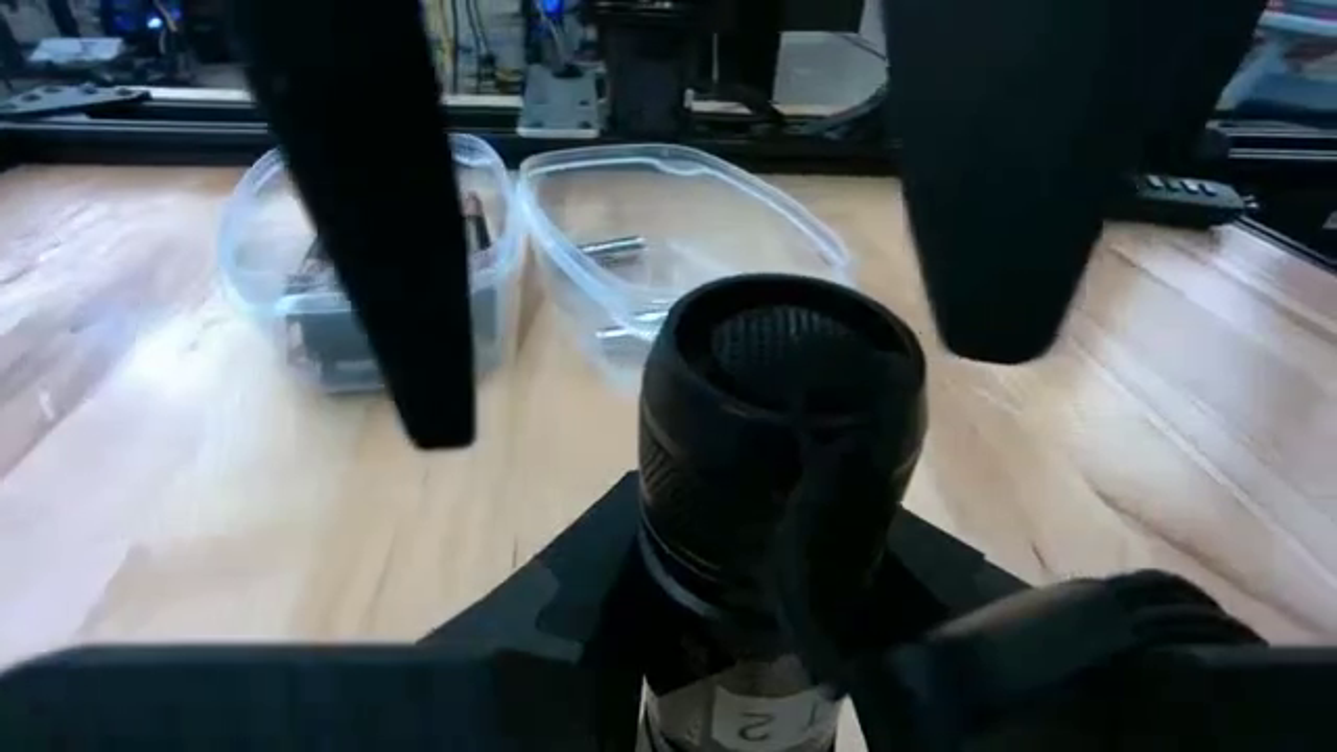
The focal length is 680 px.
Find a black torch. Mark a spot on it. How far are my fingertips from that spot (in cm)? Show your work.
Where the fingertips would meet: at (737, 501), depth: about 11.0 cm
Black torch: at (782, 389), depth: about 6.8 cm
Ahead = object depth - fingertip depth = 6.8 - 11.0 = -4.2 cm
Right of the fingertips: about 0.1 cm
Down from the fingertips: about -1.8 cm
Distance = sqrt(ahead^2 + right^2 + down^2) = sqrt((-4.2)^2 + 0.1^2 + (-1.8)^2) = 4.6 cm
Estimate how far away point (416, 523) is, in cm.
18.2
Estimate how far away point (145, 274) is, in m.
0.274
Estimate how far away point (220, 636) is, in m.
0.152
